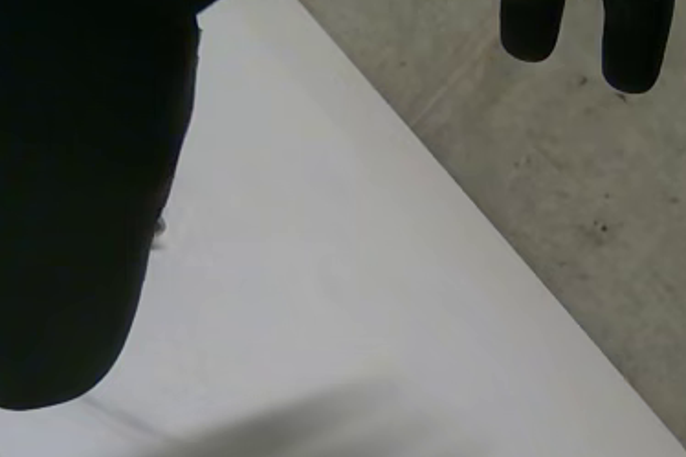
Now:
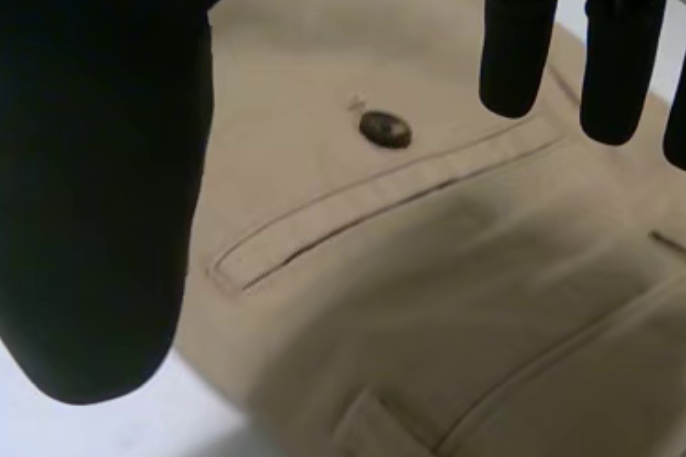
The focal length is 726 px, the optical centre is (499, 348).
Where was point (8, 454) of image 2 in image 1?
out of view
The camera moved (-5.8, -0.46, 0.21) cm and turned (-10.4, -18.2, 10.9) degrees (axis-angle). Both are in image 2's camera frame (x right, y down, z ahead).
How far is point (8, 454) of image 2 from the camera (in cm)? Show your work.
Match in image 1: out of view, so can't triangulate
Depth ≈ 14.9 cm
